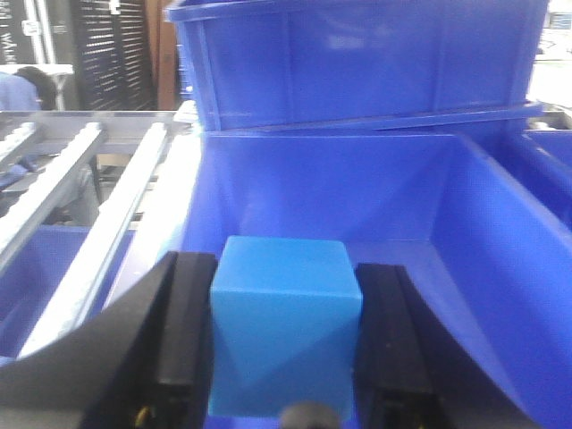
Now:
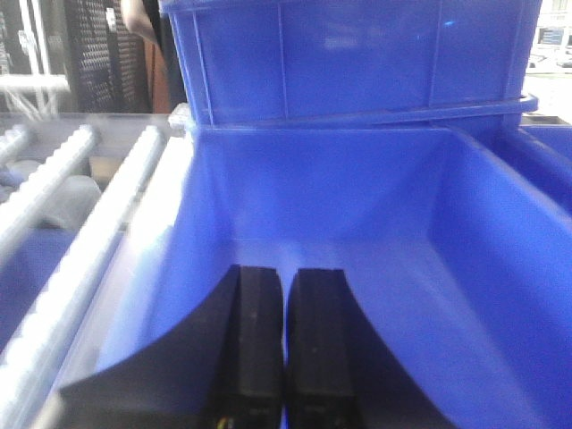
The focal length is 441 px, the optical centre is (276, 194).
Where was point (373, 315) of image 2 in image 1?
hidden
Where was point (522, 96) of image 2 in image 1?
[527, 100]
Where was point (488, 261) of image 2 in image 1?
[490, 268]
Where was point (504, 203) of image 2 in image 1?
[507, 213]
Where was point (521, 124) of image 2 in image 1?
[525, 129]
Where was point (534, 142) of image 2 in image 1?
[537, 149]
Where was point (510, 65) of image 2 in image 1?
[516, 71]
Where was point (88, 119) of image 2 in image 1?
[95, 117]
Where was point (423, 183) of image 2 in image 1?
[427, 187]
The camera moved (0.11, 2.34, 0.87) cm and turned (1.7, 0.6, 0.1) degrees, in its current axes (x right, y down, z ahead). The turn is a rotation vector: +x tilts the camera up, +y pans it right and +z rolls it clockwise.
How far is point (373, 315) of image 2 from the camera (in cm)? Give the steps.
In image 1: hidden, so can't triangulate
Depth by eye ≈ 50.5 cm
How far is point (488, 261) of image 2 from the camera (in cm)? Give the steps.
In image 1: (490, 268)
Lens distortion: small
Without the rotation = (490, 268) rotated by (-1.7, -0.6, -0.1) degrees = (486, 281)
Disparity in y = 281 - 261 = 20 px
Pixels from centre = 281 - 194 = 87 px
Depth = (focal length · move down - pixels from centre · move ahead) / disparity = (441 · 2.34 - 87 · 0.87) / 20 = (1031.94 - 75.69) / 20 = 956.25 / 20 = 47.8 cm
